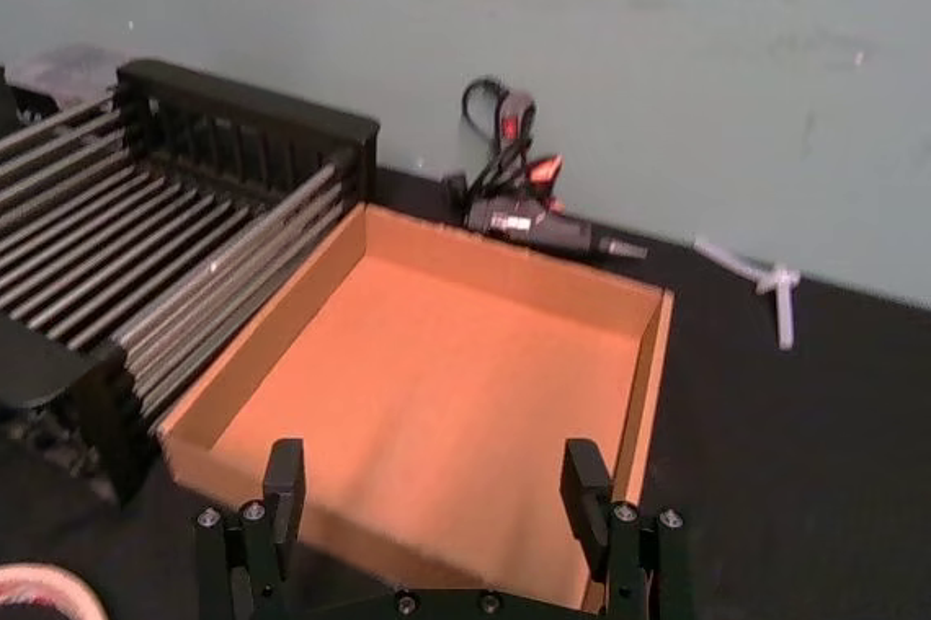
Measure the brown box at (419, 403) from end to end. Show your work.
Actual span ~ 20.2 cm
Edges: (227, 348), (643, 469)
Span in pixels = sqrt((643 - 227)**2 + (469 - 348)**2) = 433 px
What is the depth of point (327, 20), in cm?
49.0
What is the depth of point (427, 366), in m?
0.368
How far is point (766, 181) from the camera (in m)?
0.419
